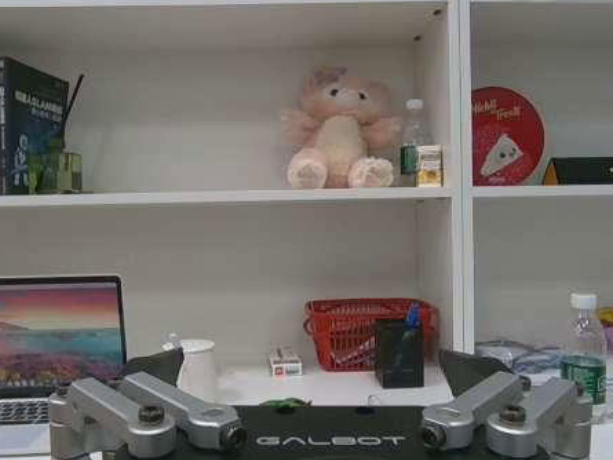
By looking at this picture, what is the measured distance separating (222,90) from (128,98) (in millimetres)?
205

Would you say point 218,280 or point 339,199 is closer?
point 339,199

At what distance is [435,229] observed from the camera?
3.505 ft

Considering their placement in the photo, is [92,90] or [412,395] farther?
[92,90]

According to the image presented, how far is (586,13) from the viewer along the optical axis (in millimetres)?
1027

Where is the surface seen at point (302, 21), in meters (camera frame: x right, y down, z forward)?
(-0.009, -0.397, 1.024)

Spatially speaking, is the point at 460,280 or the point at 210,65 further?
the point at 210,65

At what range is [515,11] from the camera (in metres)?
1.015

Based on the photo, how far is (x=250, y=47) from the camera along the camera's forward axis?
1166mm

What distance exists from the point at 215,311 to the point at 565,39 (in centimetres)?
96.2

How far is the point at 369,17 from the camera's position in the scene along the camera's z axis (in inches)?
40.35

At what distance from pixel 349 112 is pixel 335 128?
45 mm

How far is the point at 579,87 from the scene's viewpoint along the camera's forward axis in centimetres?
122.8

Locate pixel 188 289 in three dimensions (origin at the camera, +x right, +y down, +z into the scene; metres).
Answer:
(-0.261, 0.132, 1.174)

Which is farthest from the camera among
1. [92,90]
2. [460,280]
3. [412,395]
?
[92,90]

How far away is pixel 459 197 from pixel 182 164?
58.5 centimetres

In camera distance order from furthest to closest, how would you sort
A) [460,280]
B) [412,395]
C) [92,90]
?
[92,90], [460,280], [412,395]

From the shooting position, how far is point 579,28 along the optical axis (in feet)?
3.647

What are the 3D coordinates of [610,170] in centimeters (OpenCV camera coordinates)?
(63.4, -12.5, 114.3)

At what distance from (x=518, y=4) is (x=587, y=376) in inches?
25.60

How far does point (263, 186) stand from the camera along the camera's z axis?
117.7 cm

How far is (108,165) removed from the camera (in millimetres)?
1159

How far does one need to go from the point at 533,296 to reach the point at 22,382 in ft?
3.444
